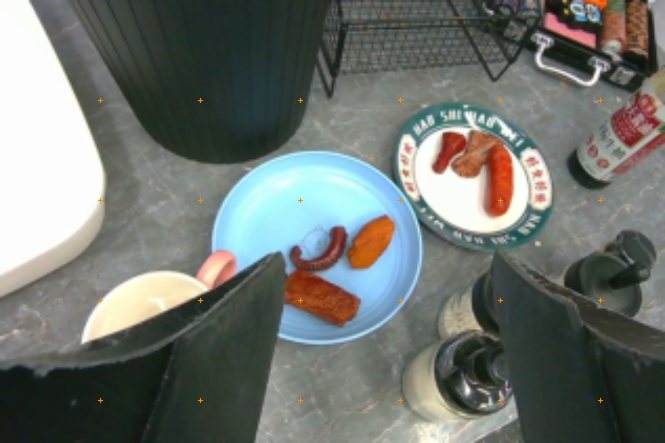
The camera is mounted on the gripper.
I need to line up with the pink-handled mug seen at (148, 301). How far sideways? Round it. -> Left 17 centimetres.
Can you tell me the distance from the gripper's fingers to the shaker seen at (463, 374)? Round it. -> 18 centimetres.
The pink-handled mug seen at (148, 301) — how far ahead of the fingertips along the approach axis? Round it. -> 6 centimetres.
